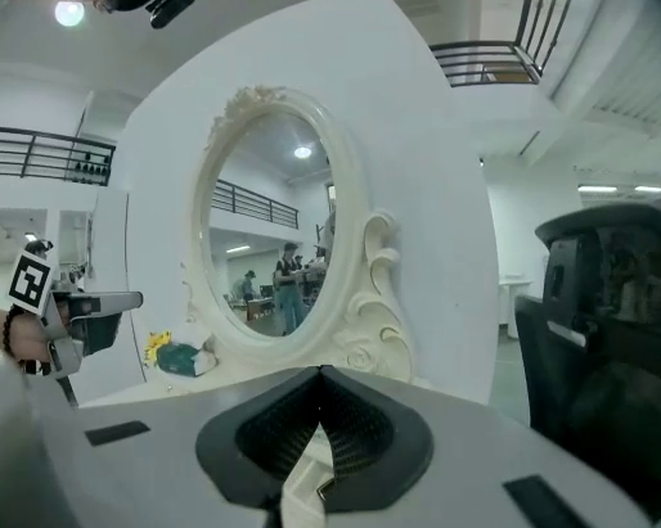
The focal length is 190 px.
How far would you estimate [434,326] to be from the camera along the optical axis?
0.301 meters

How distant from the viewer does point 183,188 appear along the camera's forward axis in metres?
0.528

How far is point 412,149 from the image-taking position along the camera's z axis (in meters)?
0.306

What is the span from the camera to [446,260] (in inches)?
11.64

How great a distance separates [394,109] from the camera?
31.1cm

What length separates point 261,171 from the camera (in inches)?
17.74

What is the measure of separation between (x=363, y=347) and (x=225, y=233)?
466 mm

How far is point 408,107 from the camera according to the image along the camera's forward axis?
0.994 ft

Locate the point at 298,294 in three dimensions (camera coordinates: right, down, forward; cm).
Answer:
(-6.6, 6.5, 40.0)

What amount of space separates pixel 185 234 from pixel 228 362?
0.409 metres

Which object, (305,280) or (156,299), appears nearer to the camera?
(305,280)

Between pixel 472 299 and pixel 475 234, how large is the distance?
0.107m

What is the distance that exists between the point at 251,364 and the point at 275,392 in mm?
420

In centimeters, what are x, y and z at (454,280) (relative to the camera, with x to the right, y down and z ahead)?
(20.5, 2.6, 29.2)

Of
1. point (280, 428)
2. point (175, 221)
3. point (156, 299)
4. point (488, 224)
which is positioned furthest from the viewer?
point (156, 299)

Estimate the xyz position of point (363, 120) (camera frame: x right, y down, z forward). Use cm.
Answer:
(6.6, -28.0, 33.0)

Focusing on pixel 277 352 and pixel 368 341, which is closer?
pixel 368 341

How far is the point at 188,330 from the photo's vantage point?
460 mm

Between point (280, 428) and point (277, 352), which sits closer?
point (280, 428)

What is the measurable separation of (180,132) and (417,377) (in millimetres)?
1076

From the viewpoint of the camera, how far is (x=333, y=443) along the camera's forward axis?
83 mm

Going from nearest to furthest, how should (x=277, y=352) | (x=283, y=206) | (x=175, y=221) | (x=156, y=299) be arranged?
(x=277, y=352)
(x=283, y=206)
(x=175, y=221)
(x=156, y=299)

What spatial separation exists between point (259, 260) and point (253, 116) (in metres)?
0.384
